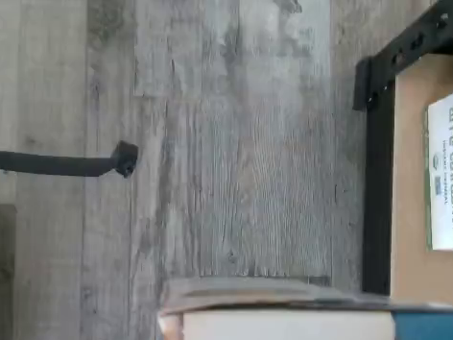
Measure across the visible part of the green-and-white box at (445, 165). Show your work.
Actual span: about 12.4 cm
Opposite edges: (445, 97), (445, 250)
Apparent span = 250 - 97 = 153 px
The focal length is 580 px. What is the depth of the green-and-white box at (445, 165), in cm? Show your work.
Distance from the camera = focal length * actual span / apparent span = 580 * 12.4 / 153 = 47.0 cm
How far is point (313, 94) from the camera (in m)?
0.59
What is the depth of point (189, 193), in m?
0.58
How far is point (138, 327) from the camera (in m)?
0.57
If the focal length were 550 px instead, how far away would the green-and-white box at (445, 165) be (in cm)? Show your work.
Distance from the camera = focal length * actual span / apparent span = 550 * 12.4 / 153 = 44.6 cm
